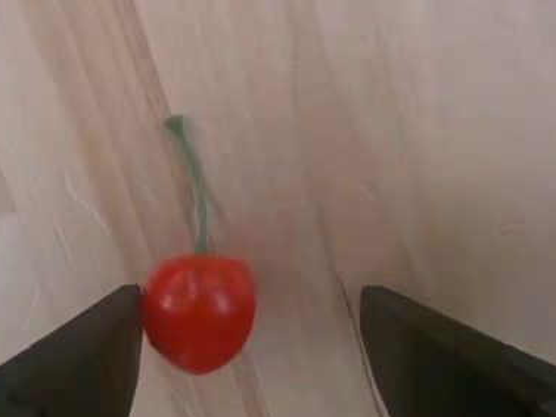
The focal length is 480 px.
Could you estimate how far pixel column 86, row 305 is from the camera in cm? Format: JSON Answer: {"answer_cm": 12.1}
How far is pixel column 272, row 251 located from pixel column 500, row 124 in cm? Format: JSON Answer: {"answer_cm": 5.4}
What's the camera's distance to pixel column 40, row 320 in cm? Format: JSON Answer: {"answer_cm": 12.4}
